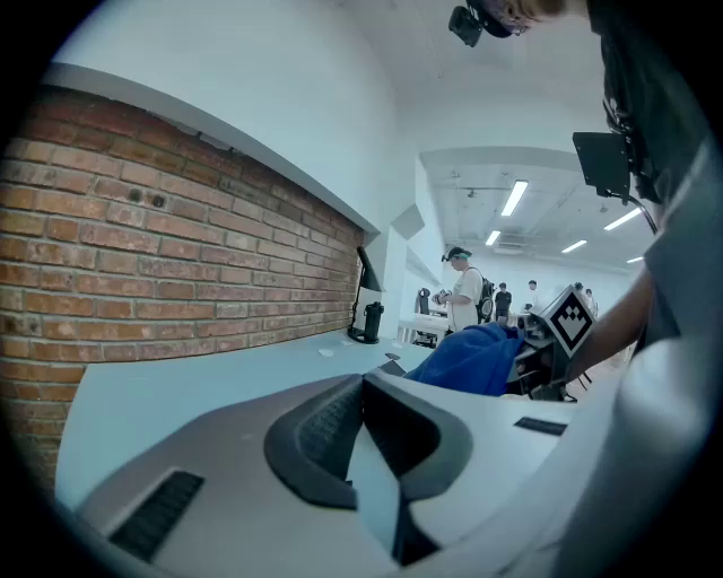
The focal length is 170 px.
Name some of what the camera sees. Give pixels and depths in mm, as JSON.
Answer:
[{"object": "cloth", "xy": [469, 360], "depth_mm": 162}]

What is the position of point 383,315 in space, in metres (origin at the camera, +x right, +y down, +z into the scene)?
(0.153, 0.192, 1.148)

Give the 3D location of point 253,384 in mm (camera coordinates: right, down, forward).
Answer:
(-273, 247, 357)

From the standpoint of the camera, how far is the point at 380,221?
1079mm

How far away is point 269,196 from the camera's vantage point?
559 millimetres

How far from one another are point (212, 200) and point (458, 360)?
27.76 inches

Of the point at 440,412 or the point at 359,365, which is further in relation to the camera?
the point at 359,365

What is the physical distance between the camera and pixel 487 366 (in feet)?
0.493

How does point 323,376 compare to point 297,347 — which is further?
point 297,347

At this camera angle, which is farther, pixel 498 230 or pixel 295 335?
pixel 498 230

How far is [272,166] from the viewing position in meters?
0.483

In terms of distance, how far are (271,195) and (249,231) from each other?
17.3cm

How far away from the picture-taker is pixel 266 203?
0.553 metres

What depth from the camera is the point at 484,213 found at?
3543 millimetres

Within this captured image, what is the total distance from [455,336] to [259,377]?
48.0cm

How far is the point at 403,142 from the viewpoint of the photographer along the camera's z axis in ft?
3.621

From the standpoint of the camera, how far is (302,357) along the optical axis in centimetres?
57.7

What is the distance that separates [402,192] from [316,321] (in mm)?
1004
